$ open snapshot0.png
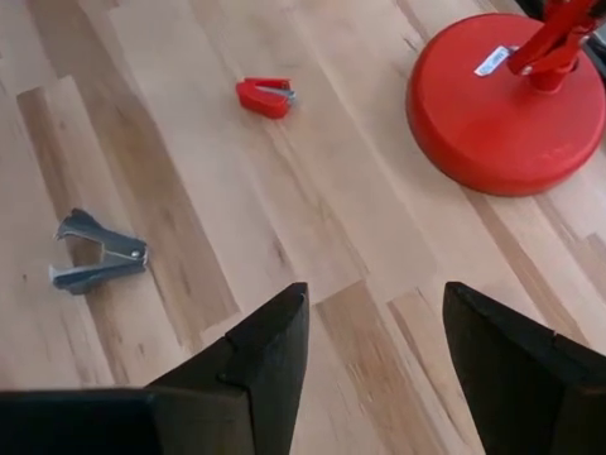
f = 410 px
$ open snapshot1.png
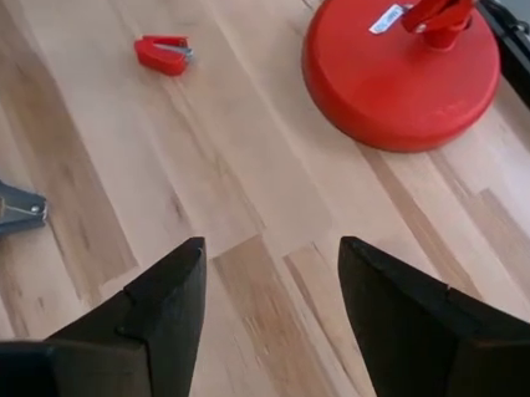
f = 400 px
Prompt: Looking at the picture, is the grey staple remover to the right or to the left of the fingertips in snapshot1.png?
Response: left

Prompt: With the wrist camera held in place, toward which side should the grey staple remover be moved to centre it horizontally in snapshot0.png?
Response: right

